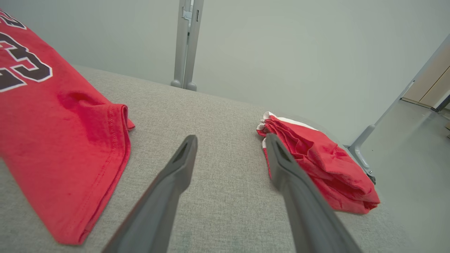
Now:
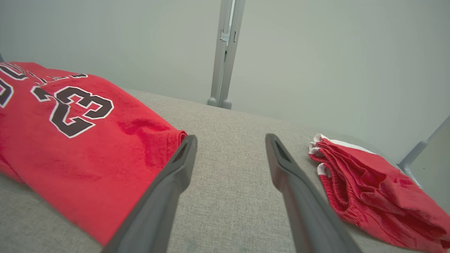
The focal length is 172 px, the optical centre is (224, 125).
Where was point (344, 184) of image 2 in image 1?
hidden
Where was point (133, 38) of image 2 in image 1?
[85, 11]
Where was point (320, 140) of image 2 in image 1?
[268, 117]
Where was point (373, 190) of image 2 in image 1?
[302, 157]
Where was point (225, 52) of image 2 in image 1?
[188, 33]
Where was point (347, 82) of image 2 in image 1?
[304, 68]
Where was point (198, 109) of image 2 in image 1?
[151, 87]
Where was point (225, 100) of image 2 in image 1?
[190, 83]
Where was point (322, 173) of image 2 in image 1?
[267, 146]
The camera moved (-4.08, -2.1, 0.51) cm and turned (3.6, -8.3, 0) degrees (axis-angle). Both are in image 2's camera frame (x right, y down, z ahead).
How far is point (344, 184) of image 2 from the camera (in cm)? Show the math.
Same point in image 1: hidden, so can't triangulate
Estimated depth ≈ 22.5 cm
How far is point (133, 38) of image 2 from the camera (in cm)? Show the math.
Same point in image 1: (85, 11)
Lens distortion: too large to triangulate
Estimated depth ≈ 60.6 cm
